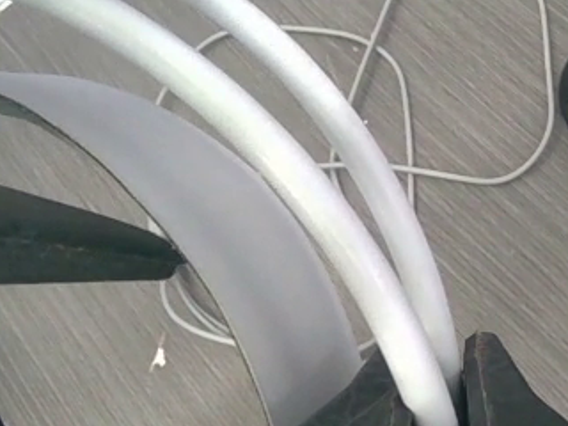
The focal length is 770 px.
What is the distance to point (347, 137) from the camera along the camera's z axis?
0.396 feet

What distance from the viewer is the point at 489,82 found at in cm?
46.1

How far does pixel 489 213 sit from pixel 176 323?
199 millimetres

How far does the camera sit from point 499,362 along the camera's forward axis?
0.380 feet

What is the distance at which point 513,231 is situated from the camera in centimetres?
41.9

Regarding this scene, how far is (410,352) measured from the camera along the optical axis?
10.2 centimetres

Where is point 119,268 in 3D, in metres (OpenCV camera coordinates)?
(-0.026, 0.010, 0.136)

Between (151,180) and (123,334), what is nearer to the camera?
(151,180)

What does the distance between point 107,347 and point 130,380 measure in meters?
0.029

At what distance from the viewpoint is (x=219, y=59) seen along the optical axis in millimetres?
546

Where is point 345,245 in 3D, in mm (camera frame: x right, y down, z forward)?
(8, 4, 101)

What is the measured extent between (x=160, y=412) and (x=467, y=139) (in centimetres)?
24.1

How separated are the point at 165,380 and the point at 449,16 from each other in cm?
28.5

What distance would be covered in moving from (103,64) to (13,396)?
0.232 metres

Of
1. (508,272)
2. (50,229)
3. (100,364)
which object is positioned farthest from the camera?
(100,364)

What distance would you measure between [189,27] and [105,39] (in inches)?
18.29

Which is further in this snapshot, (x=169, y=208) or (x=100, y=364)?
(x=100, y=364)

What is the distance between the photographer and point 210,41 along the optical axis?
1.798ft

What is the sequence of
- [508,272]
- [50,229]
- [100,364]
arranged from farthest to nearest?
[100,364], [508,272], [50,229]

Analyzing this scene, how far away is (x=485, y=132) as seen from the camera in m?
0.449

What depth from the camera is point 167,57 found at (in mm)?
108

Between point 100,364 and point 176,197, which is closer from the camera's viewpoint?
point 176,197

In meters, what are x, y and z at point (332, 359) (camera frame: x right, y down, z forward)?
(0.009, 0.026, 0.134)
